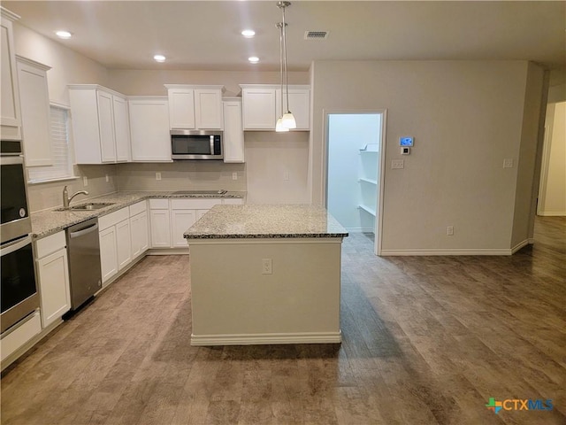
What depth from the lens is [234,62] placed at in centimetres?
482

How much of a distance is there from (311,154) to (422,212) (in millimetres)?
1783

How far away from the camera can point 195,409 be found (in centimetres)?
206

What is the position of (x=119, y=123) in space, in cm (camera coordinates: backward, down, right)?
(-484, -122, -224)

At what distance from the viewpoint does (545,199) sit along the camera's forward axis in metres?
8.16

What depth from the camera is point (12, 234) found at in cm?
242

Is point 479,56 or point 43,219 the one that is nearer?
point 43,219

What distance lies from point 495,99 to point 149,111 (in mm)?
4831

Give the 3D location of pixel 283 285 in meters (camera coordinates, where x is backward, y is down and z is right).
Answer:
(-2.74, 0.57, 0.00)

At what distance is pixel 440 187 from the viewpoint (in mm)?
4973

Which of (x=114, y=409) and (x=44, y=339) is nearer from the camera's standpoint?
(x=114, y=409)

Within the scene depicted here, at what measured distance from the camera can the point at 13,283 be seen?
242 centimetres

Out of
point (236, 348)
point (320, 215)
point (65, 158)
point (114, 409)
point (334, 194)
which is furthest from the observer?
point (334, 194)

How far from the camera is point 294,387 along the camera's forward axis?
7.41 ft

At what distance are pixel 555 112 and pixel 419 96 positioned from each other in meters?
5.24

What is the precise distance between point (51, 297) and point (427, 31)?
421 centimetres

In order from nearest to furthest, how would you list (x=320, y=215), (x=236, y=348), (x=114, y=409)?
(x=114, y=409) → (x=236, y=348) → (x=320, y=215)

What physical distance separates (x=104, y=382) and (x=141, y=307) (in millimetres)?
1189

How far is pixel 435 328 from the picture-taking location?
9.86 ft

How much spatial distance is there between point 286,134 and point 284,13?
8.08ft

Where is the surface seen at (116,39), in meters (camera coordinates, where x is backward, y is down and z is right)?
(-3.80, -1.87, -1.80)

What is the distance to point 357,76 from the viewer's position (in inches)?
185

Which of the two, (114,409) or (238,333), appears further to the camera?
(238,333)
